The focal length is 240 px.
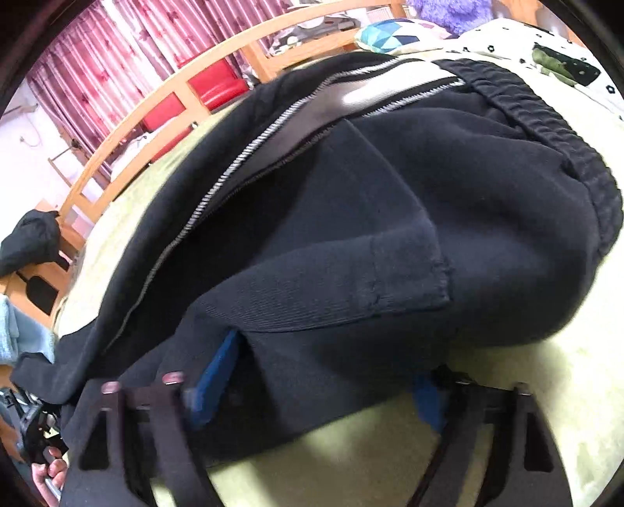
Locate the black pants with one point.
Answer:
(351, 241)

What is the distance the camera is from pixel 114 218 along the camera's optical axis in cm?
60.4

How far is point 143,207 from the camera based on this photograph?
0.459 metres

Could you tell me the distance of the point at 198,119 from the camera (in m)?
0.671

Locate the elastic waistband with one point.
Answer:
[565,137]

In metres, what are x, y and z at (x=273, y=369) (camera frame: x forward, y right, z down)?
(0.094, -0.018, 0.043)

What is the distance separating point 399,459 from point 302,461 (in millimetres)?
45

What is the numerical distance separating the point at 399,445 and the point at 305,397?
4.7 centimetres

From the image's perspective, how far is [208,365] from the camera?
0.235 feet

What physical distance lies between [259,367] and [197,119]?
2.963 feet

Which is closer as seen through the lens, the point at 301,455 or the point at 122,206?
the point at 301,455

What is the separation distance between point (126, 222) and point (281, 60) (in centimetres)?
73.4

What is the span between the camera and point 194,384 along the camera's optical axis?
6.1 cm

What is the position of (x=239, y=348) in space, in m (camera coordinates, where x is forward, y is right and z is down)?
(0.096, -0.033, 0.035)

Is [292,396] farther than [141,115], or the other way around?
[141,115]

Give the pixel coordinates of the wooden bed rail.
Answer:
(164, 102)

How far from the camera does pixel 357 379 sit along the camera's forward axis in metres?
0.086

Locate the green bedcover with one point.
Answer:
[545, 408]

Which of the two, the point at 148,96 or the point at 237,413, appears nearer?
the point at 237,413

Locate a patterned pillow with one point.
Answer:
(393, 36)

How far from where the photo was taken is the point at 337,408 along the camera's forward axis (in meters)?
0.090

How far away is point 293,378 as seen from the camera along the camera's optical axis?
0.091m
